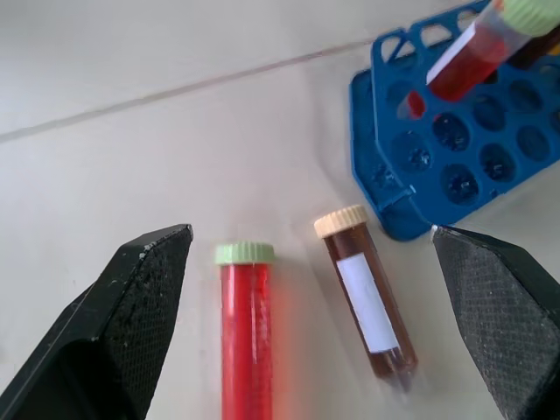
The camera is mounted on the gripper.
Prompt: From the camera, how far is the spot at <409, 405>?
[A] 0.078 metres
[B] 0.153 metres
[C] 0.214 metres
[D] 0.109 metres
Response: C

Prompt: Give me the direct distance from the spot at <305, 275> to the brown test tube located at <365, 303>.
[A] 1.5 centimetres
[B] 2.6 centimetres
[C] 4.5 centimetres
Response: C

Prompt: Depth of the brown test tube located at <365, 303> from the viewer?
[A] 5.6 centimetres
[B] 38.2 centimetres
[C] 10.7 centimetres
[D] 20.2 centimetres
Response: D

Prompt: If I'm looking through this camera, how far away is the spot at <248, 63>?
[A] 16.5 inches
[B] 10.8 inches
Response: B

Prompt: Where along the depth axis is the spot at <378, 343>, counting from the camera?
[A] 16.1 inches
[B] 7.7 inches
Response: B

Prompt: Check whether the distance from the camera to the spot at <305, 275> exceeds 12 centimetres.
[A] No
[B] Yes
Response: B

